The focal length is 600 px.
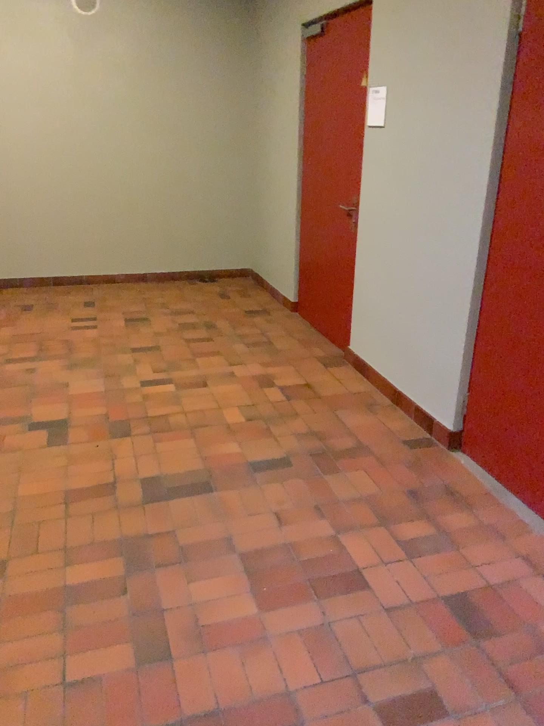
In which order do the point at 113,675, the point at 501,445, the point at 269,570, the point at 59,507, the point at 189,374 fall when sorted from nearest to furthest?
the point at 113,675 → the point at 269,570 → the point at 59,507 → the point at 501,445 → the point at 189,374

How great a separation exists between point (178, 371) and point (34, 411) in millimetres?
932

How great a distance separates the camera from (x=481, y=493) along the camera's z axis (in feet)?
8.69

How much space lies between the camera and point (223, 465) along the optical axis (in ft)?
9.35

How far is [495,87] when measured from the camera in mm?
2482

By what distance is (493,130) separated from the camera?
8.22 ft

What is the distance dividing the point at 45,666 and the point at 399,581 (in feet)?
3.87

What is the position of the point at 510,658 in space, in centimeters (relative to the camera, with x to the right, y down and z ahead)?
(73, 92, 183)

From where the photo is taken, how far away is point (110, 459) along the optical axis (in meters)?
2.86

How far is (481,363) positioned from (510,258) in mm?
512

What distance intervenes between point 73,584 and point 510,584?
1.52 m

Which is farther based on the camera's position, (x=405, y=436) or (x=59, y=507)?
(x=405, y=436)

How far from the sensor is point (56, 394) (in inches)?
140

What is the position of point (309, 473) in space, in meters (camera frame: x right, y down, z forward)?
(0.18, 0.55, 2.79)

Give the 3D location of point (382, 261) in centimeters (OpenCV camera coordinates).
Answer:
(66, -56, 357)

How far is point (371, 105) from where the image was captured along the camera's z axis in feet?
11.4

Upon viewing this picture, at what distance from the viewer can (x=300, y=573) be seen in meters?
2.16

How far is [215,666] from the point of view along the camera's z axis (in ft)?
5.82

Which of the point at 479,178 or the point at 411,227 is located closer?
the point at 479,178

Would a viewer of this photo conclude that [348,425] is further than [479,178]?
Yes

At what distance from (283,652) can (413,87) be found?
2670 mm

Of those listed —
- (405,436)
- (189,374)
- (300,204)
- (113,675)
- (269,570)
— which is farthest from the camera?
(300,204)

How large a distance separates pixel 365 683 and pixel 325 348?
282cm
